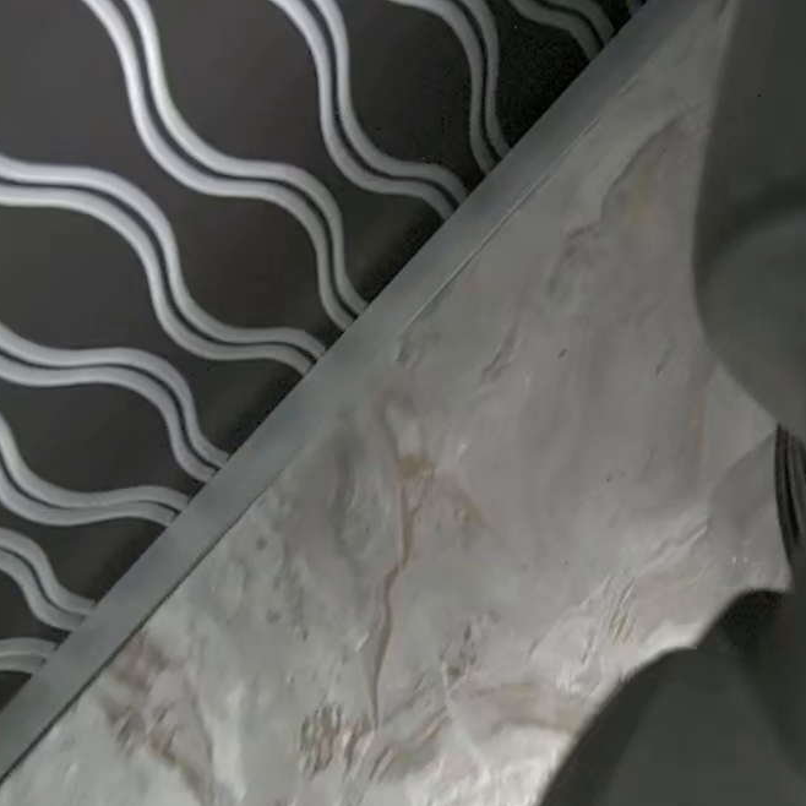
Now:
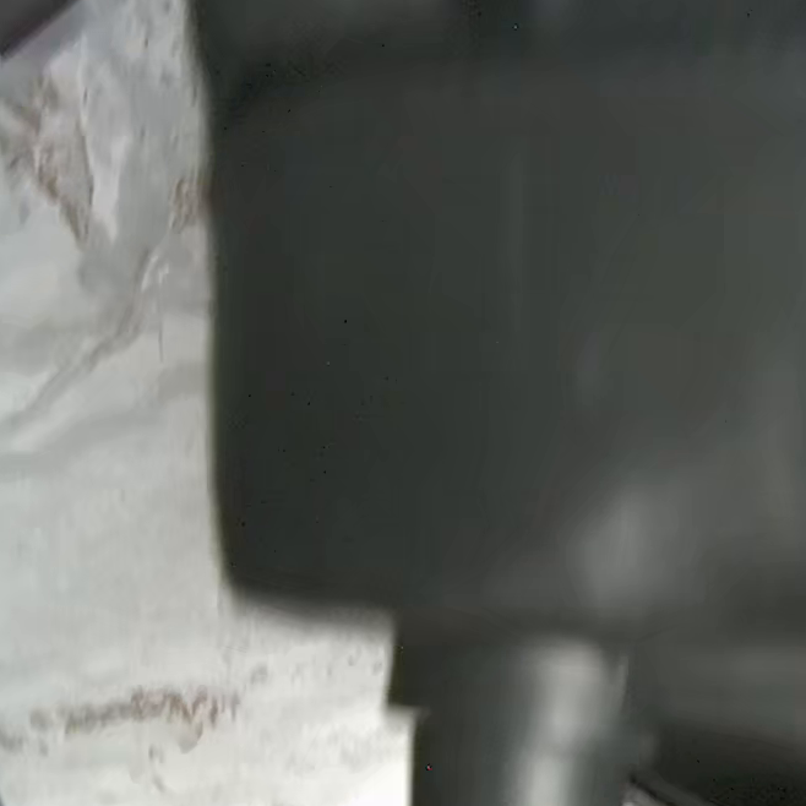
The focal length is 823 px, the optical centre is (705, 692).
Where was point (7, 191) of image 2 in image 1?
[122, 764]
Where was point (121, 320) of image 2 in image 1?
out of view
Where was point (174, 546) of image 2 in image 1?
out of view
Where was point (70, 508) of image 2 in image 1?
out of view
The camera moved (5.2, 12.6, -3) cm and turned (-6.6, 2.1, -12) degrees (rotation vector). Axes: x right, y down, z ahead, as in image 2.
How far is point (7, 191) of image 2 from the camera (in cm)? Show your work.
In image 1: (122, 764)
Lens distortion: small, but non-square pixels can throw off triangulation
Depth by eye ≈ 31.7 cm
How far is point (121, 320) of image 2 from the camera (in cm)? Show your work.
In image 1: out of view, so can't triangulate
Depth by eye ≈ 30.6 cm
